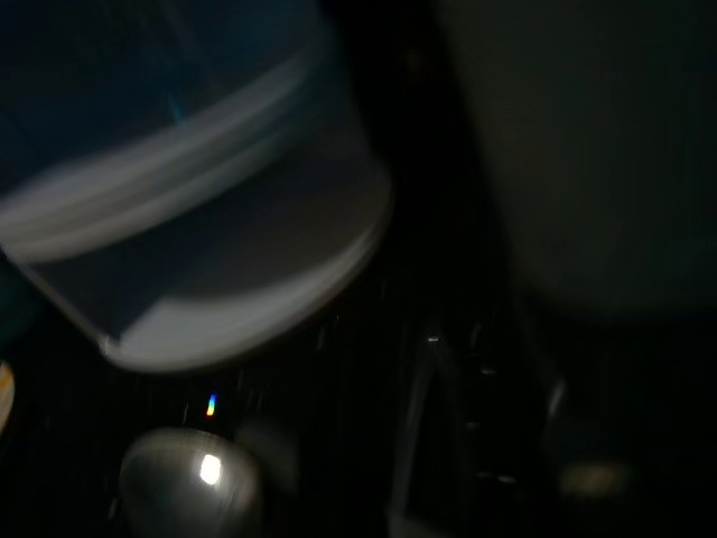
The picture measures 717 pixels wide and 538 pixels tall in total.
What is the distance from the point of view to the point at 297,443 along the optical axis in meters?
0.102

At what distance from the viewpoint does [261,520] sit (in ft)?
0.286

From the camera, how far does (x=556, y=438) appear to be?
3.98 inches

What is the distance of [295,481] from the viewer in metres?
0.091

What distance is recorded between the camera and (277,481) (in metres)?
0.092

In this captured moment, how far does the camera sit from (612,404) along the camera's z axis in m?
0.146

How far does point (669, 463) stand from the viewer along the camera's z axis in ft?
0.426
